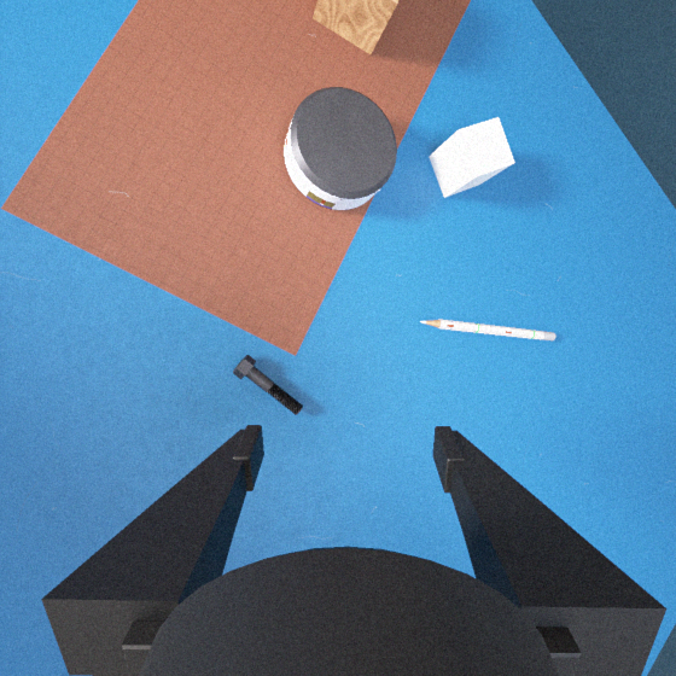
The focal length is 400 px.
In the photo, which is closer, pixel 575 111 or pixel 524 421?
pixel 524 421

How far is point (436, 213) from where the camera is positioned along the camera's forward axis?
1.188ft

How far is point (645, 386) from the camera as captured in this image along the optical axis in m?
0.431

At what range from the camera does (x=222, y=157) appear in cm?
30.8

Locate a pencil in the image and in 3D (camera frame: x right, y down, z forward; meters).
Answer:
[490, 330], at (0.139, -0.007, 0.366)

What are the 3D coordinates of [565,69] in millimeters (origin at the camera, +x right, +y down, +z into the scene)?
(232, -274, 410)

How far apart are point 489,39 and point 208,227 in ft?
1.067

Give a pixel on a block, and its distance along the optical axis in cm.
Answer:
(471, 157), 32.0 cm

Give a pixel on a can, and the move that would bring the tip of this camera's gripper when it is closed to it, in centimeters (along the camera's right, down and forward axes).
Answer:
(339, 149), offset (-0.3, -18.2, 13.6)

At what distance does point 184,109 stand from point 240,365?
19.6 centimetres

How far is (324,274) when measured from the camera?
1.081ft

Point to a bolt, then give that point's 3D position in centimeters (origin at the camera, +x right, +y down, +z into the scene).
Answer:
[266, 384], at (-5.4, 3.5, 30.1)

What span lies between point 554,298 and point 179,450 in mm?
367

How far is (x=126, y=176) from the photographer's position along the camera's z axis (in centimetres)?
28.8

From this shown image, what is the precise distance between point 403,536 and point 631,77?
2.201 metres

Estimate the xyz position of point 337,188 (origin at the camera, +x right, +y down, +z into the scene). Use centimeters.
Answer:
(0.0, -11.0, 29.8)

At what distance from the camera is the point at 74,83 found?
28.1cm

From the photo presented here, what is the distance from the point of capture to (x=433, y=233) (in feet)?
1.183

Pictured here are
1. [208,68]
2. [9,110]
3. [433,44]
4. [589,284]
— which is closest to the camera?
[9,110]

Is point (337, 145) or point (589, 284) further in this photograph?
point (589, 284)

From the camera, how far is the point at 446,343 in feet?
1.186
